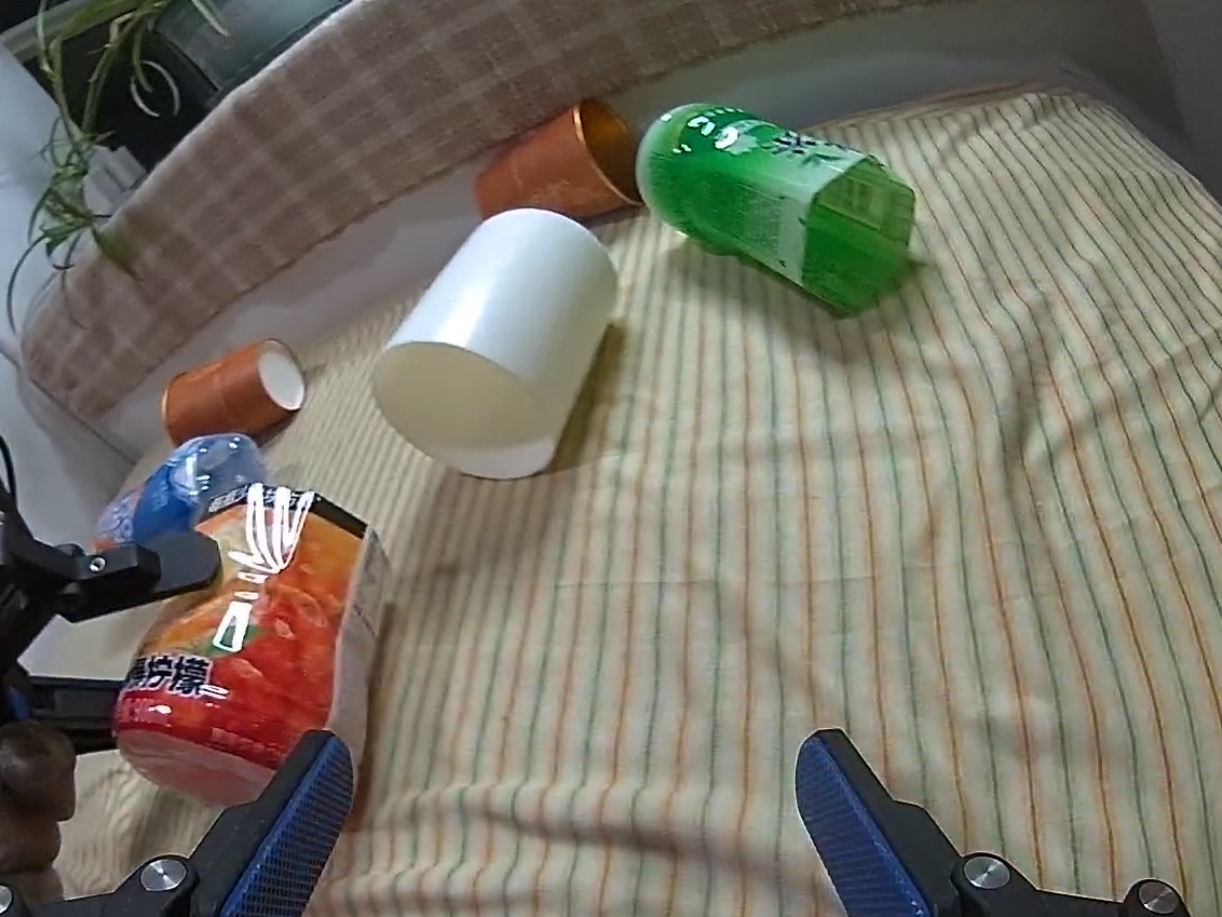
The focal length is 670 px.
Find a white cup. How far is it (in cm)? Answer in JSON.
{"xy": [480, 374], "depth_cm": 20.6}
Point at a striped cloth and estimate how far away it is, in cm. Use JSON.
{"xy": [1074, 525], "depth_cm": 13.6}
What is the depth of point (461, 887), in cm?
16.4
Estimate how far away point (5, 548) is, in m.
0.121
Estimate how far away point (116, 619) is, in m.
0.393
